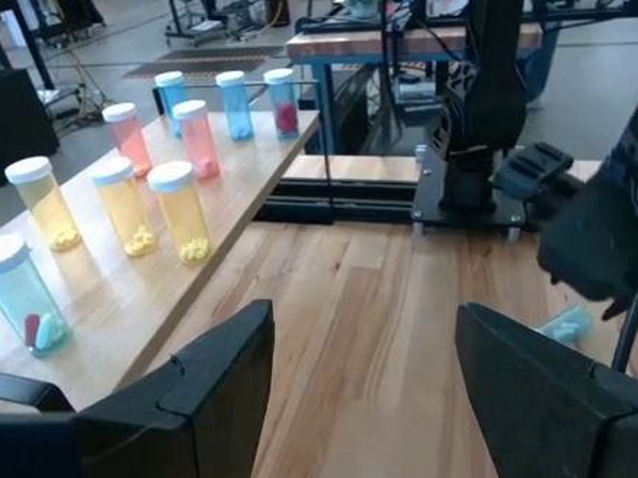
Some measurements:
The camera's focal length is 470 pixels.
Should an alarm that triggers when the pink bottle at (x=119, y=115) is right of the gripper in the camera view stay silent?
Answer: Yes.
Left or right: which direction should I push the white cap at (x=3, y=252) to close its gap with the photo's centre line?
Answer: Right.
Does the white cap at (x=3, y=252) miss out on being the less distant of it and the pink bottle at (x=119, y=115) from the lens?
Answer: No.
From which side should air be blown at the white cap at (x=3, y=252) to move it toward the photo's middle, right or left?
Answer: Left.
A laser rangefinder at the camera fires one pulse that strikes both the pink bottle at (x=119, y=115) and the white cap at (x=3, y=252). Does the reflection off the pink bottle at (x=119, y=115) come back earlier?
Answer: No.
